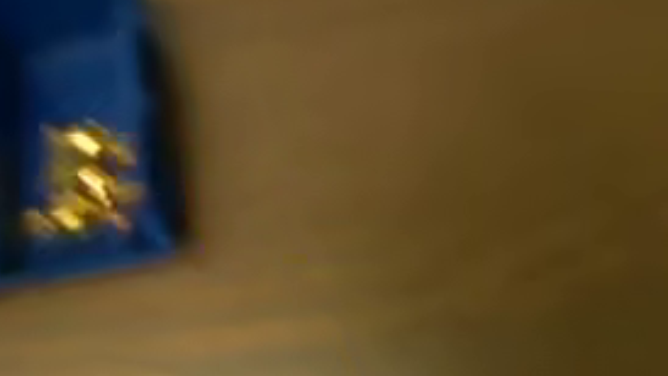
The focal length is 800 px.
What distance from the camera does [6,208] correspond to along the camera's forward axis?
42.2 cm

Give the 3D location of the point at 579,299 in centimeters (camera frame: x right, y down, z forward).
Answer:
(12.7, 5.7, 41.8)

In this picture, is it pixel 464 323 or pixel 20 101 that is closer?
pixel 464 323

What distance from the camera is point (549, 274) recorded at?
0.42 metres

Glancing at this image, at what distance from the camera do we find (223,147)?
46.5 centimetres

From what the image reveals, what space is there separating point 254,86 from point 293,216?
0.285 feet

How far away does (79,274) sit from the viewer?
0.44 metres

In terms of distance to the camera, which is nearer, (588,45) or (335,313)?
(335,313)

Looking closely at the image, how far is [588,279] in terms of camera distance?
0.42 meters

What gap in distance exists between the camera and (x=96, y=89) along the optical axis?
47.9cm

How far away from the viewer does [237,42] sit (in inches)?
19.34

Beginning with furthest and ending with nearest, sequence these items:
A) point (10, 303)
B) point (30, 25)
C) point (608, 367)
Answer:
point (30, 25), point (10, 303), point (608, 367)

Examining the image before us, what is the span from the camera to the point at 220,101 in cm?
47.7

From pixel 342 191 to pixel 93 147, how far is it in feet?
0.47

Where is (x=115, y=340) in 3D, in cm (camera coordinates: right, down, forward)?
(-11.4, 7.9, 42.7)

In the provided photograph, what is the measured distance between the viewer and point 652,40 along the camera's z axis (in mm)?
473

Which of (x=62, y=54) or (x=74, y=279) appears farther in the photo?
(x=62, y=54)

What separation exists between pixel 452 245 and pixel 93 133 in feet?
0.70

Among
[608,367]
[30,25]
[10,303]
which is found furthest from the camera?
[30,25]

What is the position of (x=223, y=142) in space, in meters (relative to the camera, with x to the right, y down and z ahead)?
(-0.064, -0.027, 0.467)

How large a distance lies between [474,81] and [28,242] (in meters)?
0.27

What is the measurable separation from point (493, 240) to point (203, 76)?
198 mm

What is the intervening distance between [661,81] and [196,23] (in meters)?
0.28
